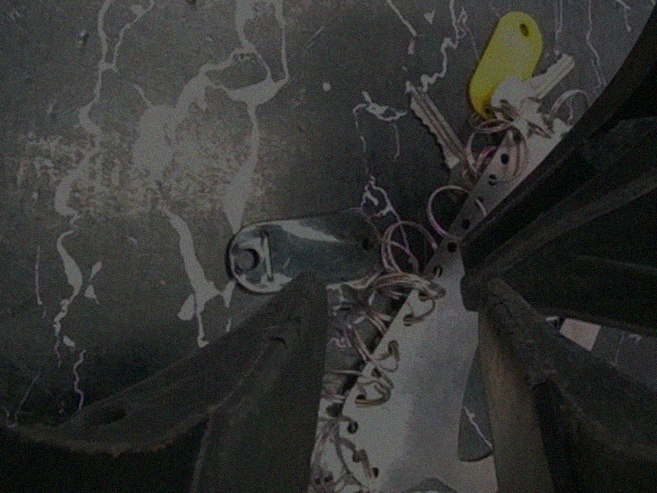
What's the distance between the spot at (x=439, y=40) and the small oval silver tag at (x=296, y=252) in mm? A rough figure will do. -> The estimated distance from the small oval silver tag at (x=296, y=252) to the spot at (x=439, y=40) is 95 millimeters.
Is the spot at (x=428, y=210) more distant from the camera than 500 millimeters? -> No
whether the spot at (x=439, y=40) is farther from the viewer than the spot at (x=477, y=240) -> Yes
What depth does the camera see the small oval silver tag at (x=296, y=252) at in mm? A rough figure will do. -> The photo places the small oval silver tag at (x=296, y=252) at a depth of 218 millimeters.
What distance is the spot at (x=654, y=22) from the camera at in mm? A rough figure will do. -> The depth of the spot at (x=654, y=22) is 166 millimeters.
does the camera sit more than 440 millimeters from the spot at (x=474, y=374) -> No
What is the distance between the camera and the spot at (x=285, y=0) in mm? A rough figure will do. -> The depth of the spot at (x=285, y=0) is 221 millimeters.
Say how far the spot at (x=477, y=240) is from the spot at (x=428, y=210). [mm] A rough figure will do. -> From the spot at (x=477, y=240) to the spot at (x=428, y=210) it is 32 millimeters.
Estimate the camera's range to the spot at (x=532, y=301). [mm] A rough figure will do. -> The z-distance from the camera to the spot at (x=532, y=301) is 194 millimeters.
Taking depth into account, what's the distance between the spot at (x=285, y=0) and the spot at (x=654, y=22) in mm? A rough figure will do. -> The distance separating the spot at (x=285, y=0) and the spot at (x=654, y=22) is roughly 114 millimeters.
